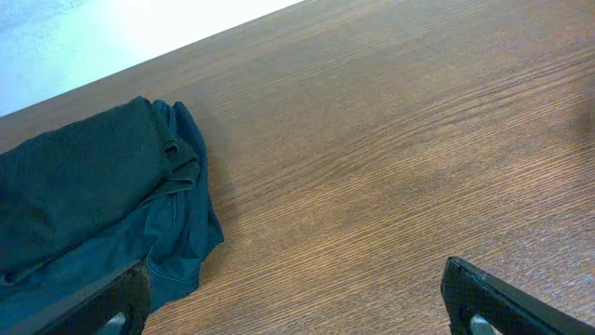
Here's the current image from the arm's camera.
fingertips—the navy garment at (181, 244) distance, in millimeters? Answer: Approximately 164 millimeters
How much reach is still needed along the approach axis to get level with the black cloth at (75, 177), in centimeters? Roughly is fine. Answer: Approximately 16 centimeters
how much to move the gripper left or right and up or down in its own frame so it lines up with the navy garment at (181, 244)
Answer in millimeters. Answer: Left by 89 millimeters, down by 82 millimeters
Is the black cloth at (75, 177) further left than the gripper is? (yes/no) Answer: Yes
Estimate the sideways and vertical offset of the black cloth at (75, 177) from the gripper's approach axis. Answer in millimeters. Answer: Left by 196 millimeters, down by 51 millimeters
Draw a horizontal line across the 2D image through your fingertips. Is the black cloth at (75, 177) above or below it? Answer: Above
